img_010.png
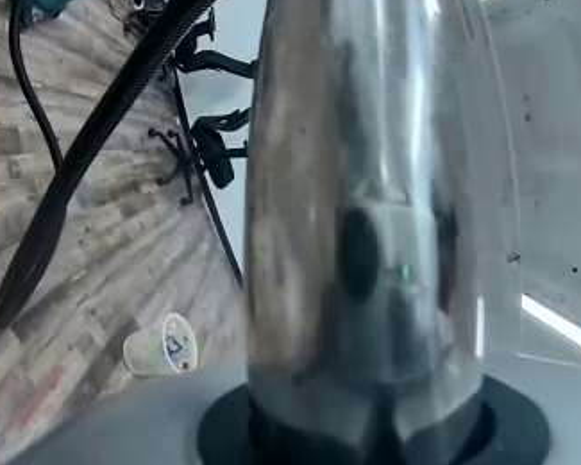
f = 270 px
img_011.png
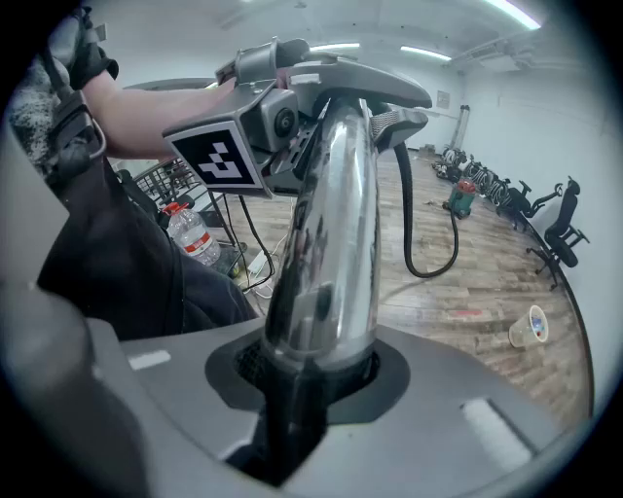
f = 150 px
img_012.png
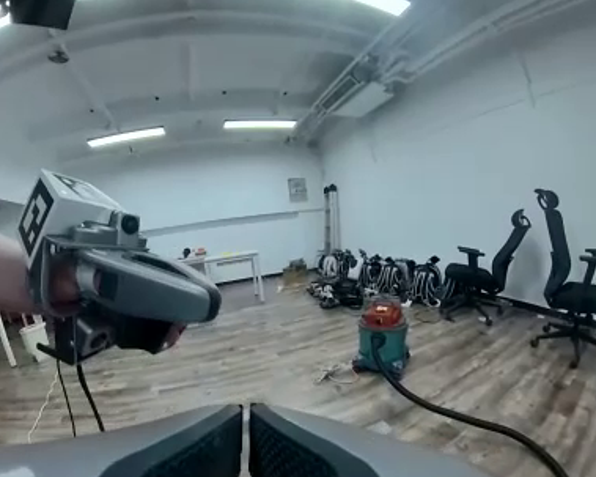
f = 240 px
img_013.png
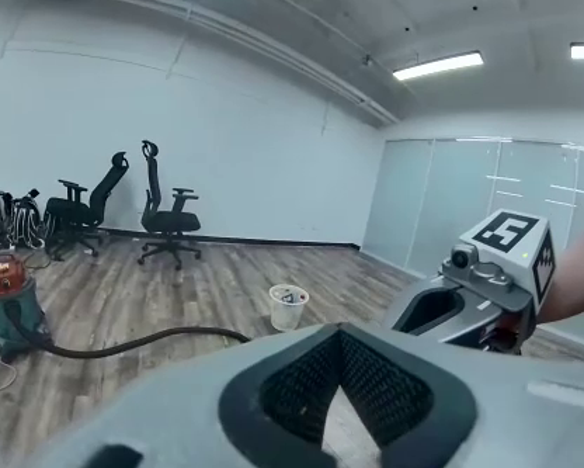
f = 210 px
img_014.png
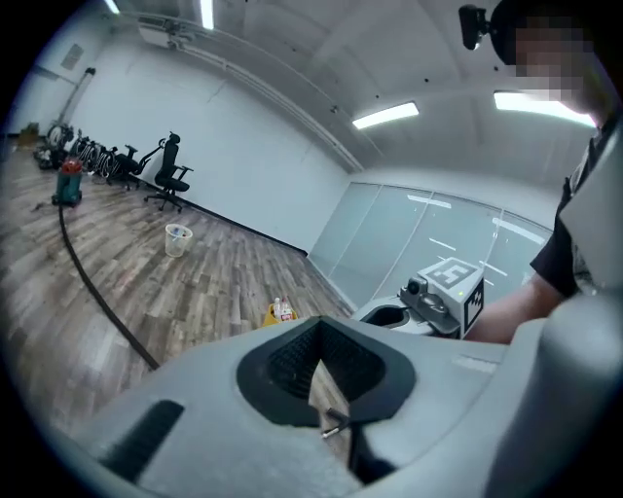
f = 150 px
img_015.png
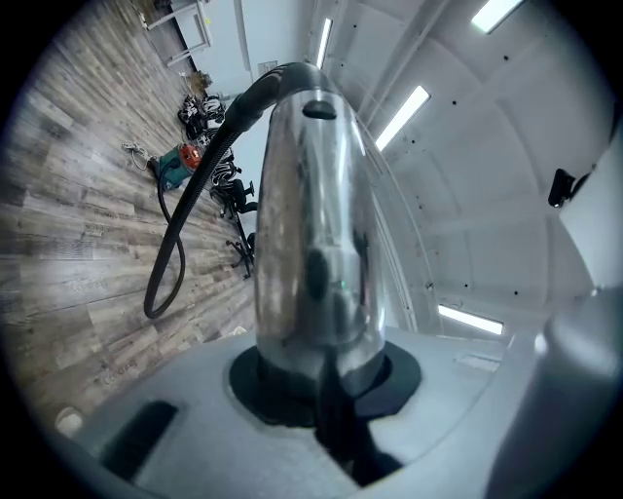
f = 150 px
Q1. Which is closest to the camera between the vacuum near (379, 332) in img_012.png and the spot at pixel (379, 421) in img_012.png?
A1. the spot at pixel (379, 421) in img_012.png

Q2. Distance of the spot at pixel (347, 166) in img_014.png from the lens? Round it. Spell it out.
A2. three hundred sixty-nine centimetres

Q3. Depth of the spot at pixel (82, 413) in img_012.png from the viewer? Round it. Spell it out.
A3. eighty-six centimetres

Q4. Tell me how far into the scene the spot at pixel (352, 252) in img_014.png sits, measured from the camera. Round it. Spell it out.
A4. two hundred eighty-six centimetres

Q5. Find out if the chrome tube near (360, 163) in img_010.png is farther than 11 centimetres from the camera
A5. no

